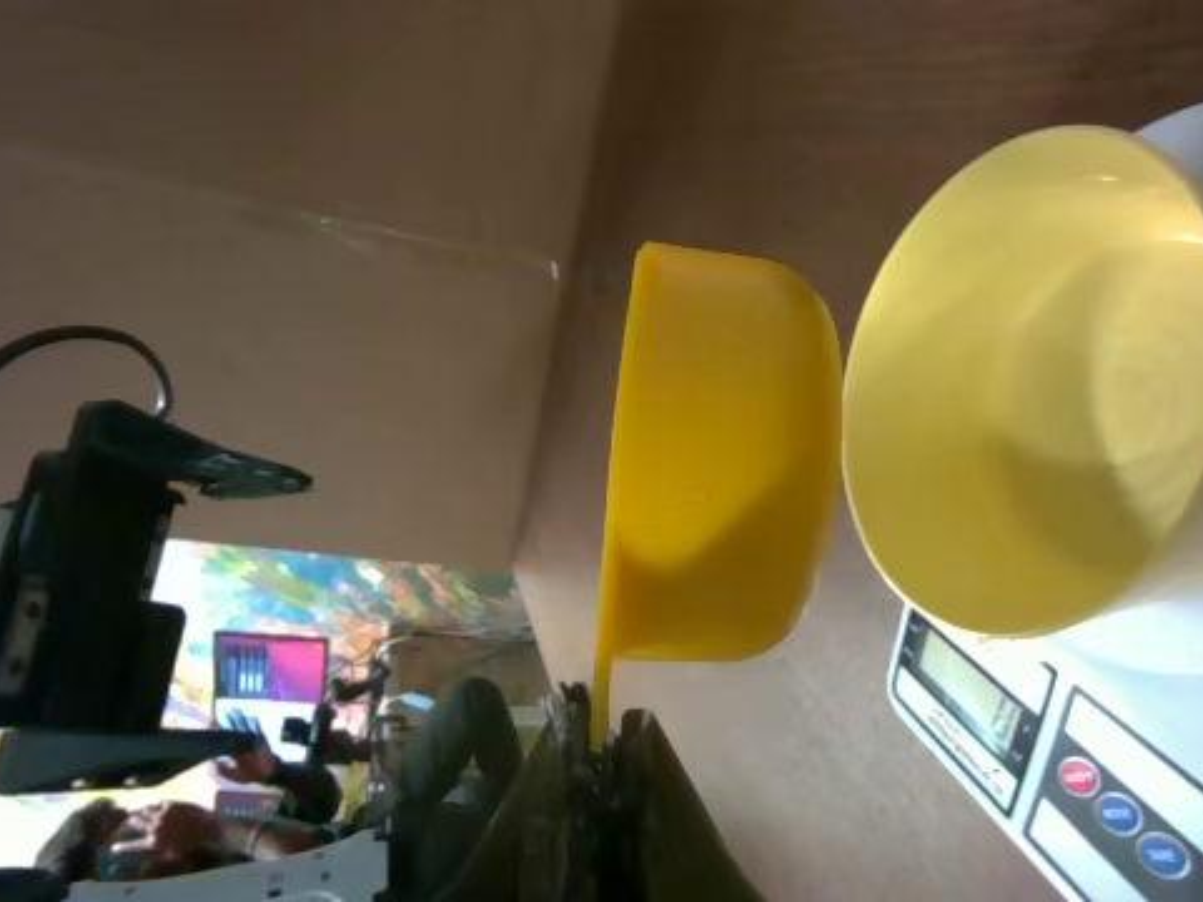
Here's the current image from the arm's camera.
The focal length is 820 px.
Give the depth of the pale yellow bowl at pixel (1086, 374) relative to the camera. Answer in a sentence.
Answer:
The pale yellow bowl at pixel (1086, 374) lies at roughly 21.9 centimeters from the camera.
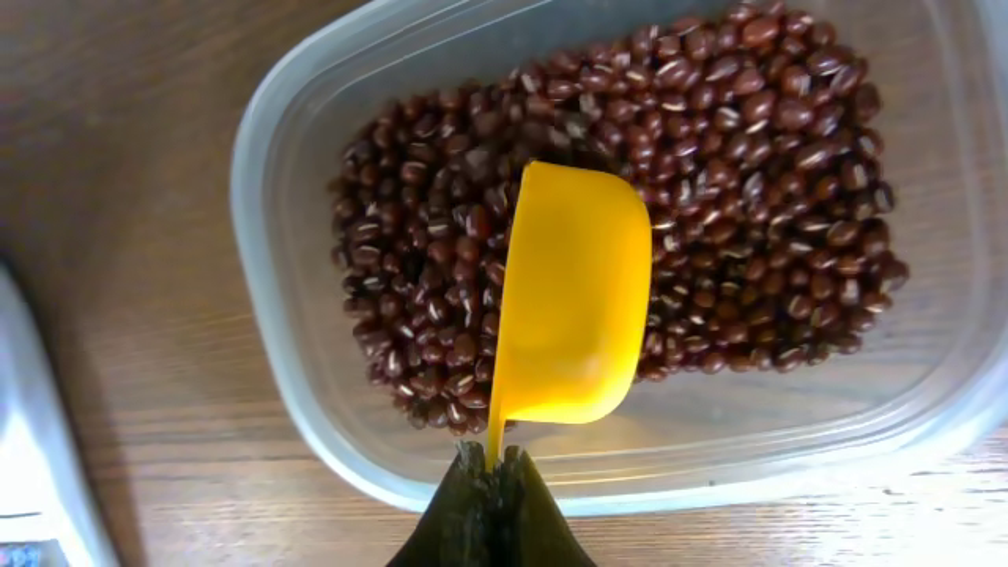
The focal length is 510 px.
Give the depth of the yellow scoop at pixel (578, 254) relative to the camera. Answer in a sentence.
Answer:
The yellow scoop at pixel (578, 254) lies at roughly 10.2 centimeters from the camera.
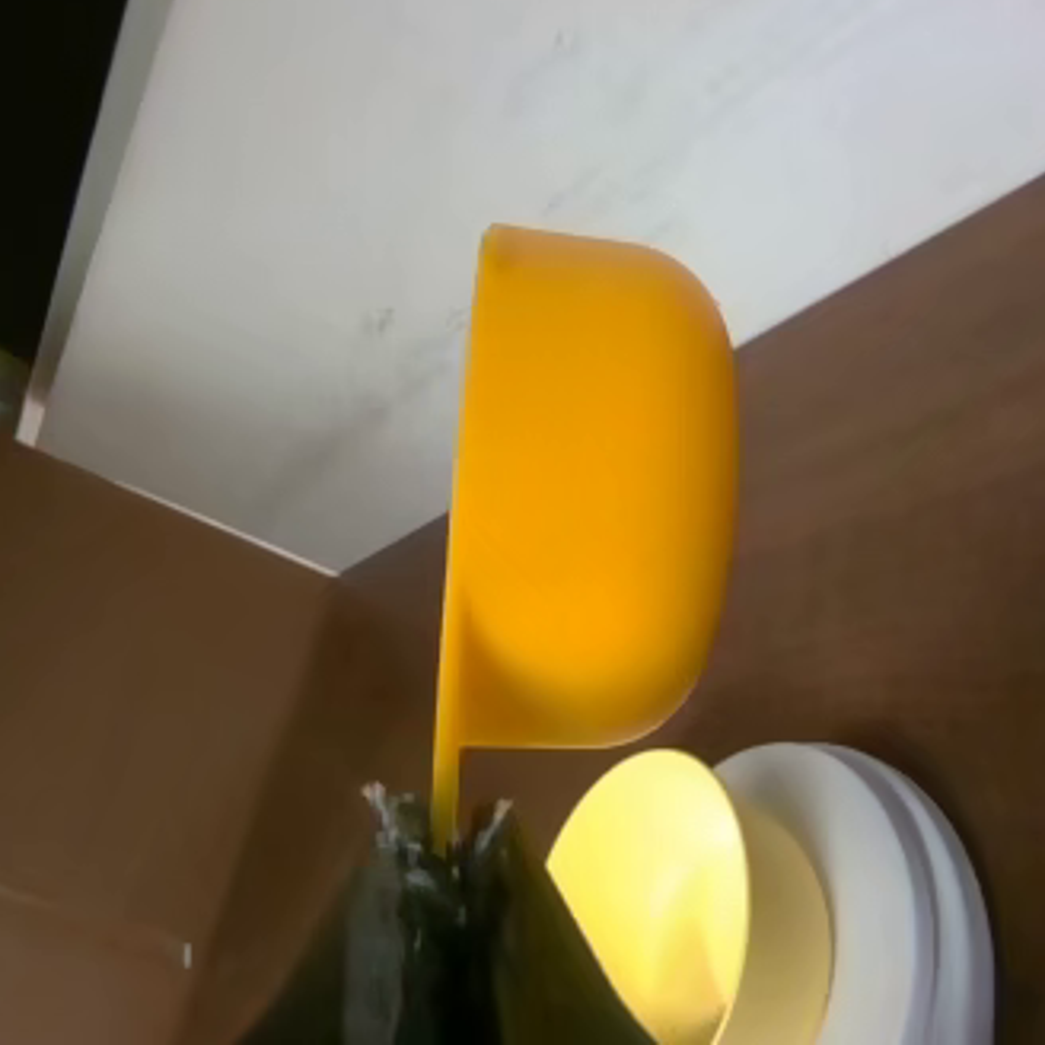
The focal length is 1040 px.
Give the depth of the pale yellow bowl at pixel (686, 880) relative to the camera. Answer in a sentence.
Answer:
The pale yellow bowl at pixel (686, 880) lies at roughly 38.5 centimeters from the camera.
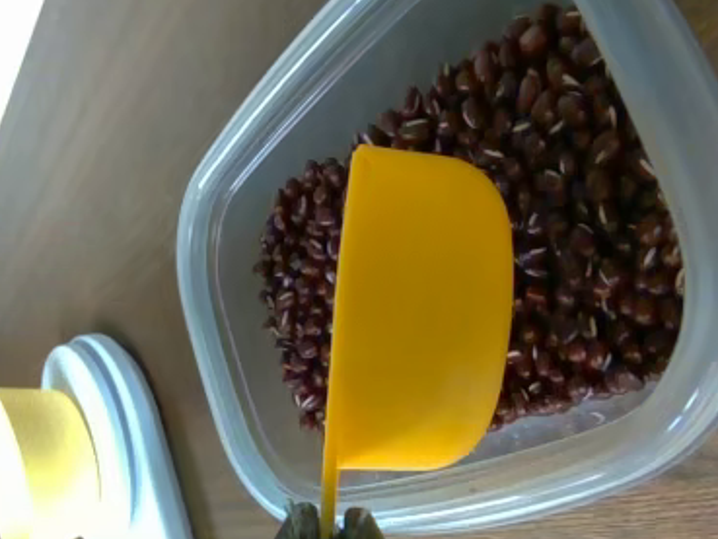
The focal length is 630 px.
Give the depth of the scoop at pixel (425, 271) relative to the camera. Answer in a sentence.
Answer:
The scoop at pixel (425, 271) lies at roughly 10.3 centimeters from the camera.
